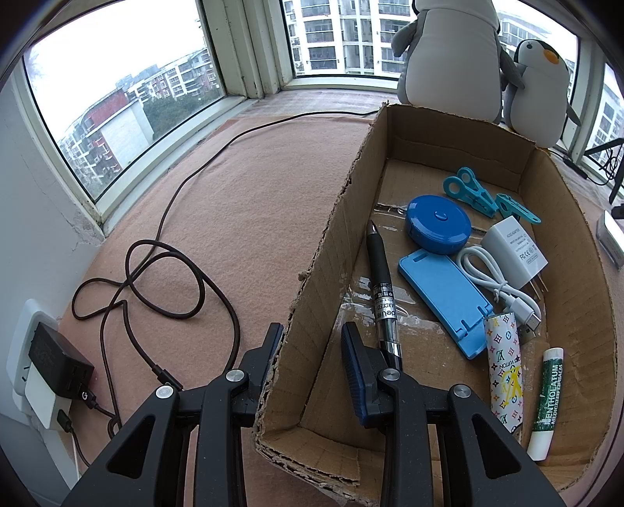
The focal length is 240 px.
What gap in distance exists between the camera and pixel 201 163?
0.28 m

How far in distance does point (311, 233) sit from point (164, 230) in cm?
15.5

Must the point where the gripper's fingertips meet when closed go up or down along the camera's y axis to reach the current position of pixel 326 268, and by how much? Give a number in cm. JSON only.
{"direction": "up", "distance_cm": 3.4}

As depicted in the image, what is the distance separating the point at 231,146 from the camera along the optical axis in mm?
291

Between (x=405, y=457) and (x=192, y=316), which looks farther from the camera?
(x=192, y=316)

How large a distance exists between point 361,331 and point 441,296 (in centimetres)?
5.3

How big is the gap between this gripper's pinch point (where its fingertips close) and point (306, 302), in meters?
0.05

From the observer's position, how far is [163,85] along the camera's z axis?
26.5 centimetres

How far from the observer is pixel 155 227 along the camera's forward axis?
21.5 cm

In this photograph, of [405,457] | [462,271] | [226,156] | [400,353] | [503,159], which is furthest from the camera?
[226,156]

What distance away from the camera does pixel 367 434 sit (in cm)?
9.7

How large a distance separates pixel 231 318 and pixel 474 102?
1.347ft

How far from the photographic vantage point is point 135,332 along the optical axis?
14.8cm

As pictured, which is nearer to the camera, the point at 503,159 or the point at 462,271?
the point at 462,271

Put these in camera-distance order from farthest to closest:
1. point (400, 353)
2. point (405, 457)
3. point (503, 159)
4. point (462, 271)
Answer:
point (503, 159)
point (462, 271)
point (400, 353)
point (405, 457)

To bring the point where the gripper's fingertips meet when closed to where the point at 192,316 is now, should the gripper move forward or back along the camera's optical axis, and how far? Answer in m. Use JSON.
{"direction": "forward", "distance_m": 0.020}

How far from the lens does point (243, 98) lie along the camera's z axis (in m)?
0.41

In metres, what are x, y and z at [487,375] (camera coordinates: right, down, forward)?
(0.100, 0.063, 0.100)

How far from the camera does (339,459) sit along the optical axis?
7.1 centimetres

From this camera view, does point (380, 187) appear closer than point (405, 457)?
No

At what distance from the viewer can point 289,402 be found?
8.5 centimetres

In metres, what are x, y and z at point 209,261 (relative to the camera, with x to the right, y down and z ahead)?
(-0.083, -0.003, 0.179)

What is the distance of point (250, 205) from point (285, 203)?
33 millimetres

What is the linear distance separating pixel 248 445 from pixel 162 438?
0.256ft

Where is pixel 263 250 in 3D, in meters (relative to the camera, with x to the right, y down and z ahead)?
(-0.038, -0.011, 0.178)

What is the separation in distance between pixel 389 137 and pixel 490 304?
0.575ft

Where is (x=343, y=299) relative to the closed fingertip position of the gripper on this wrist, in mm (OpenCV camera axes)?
(18, -15, 10)
